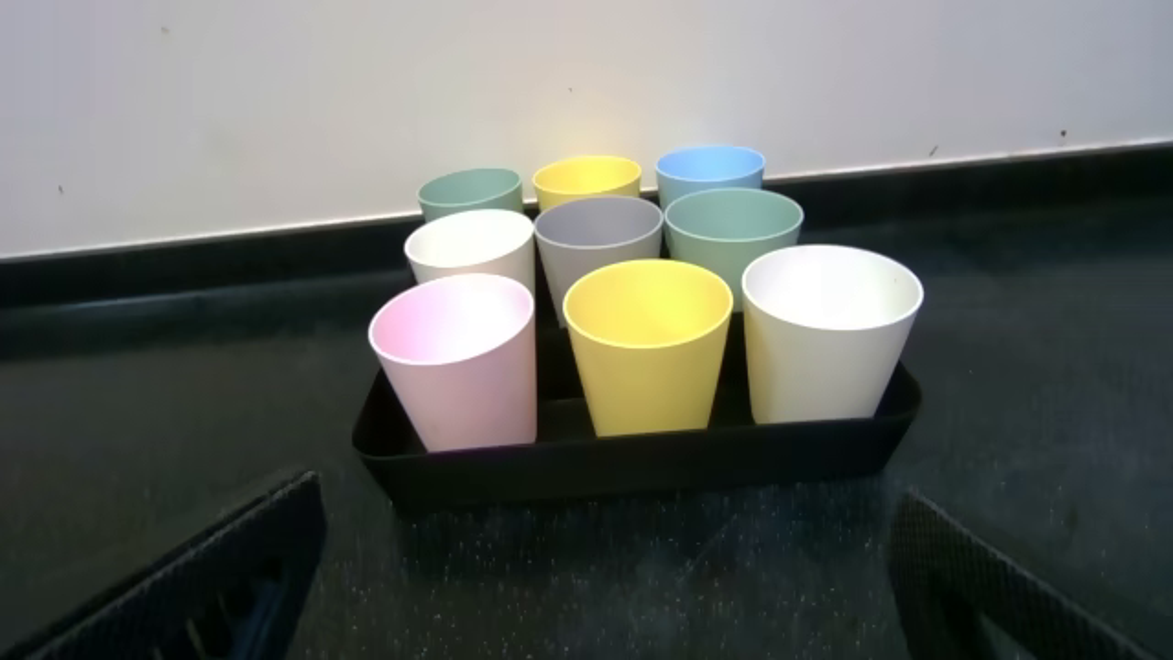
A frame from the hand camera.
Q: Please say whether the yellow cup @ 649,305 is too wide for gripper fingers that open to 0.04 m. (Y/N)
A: Y
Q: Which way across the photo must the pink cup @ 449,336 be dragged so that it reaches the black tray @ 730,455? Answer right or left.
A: Right
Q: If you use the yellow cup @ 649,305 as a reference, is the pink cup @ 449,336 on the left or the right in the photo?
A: Left
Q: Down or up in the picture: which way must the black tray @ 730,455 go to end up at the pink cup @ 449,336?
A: Up
